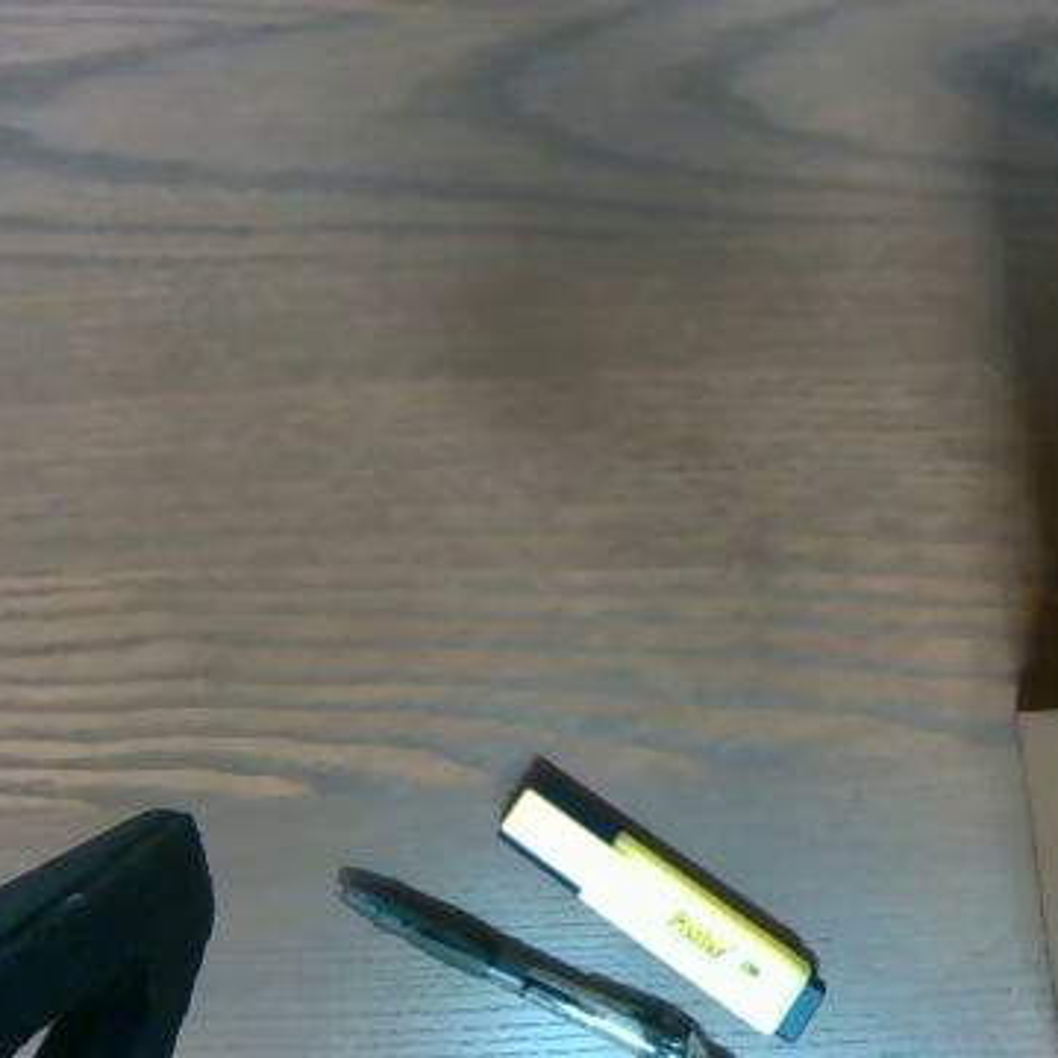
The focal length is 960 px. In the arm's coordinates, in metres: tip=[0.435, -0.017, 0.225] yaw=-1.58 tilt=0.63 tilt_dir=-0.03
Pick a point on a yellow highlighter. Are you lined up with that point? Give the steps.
Yellow highlighter: at (562, 824)
Where the gripper would land if lowered vertically: (623, 748)
Offset right in the image ≈ -0.020 m
Offset up in the image ≈ -0.023 m
Image right, in the arm's axes = (cos(yaw), sin(yaw)) = (cos(-1.58), sin(-1.58)) = (-0.009, -1.000)
Image up, in the arm's axes = (-sin(yaw), cos(yaw)) = (1.000, -0.009)
Move = offset right × image right + offset up × image up = -0.020 × (-0.009, -1.000) + (-0.023) × (1.000, -0.009) = (-0.023, 0.020) m
Target = tip + move = (0.435, -0.017) + (-0.023, 0.020) = (0.412, 0.003) m
Length of the move = √((-0.023)² + 0.020²) = 0.030 m
Lined up (within 0.02 m)? 0.030 ≥ 0.02, so no
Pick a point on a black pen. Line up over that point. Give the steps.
Black pen: at (459, 950)
Where the gripper would land if lowered vertically: (623, 748)
Offset right in the image ≈ -0.052 m
Offset up in the image ≈ -0.064 m
Image right, in the arm's axes = (cos(yaw), sin(yaw)) = (cos(-1.58), sin(-1.58)) = (-0.009, -1.000)
Image up, in the arm's axes = (-sin(yaw), cos(yaw)) = (1.000, -0.009)
Move = offset right × image right + offset up × image up = -0.052 × (-0.009, -1.000) + (-0.064) × (1.000, -0.009) = (-0.064, 0.053) m
Target = tip + move = (0.435, -0.017) + (-0.064, 0.053) = (0.371, 0.036) m
Length of the move = √((-0.064)² + 0.053²) = 0.083 m
Already lined up (within 0.02 m)? 0.083 ≥ 0.02, so no
